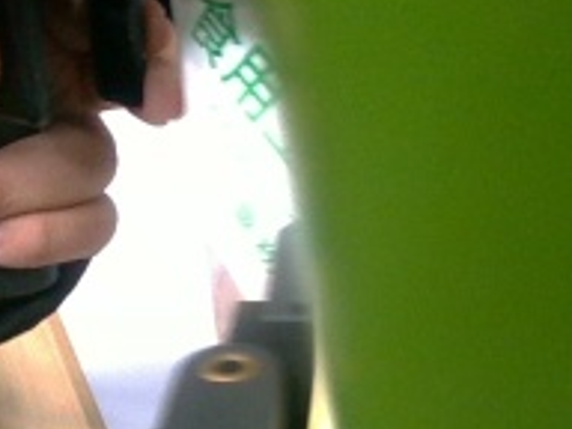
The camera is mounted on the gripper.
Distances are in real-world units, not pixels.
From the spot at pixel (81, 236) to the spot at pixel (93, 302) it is 10 inches.
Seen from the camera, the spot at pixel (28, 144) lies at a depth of 6 inches.
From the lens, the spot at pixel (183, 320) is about 15 inches away.
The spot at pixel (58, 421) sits 14 inches from the camera.
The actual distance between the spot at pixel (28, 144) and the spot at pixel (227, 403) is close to 4 inches.
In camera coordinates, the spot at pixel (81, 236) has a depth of 7 inches.
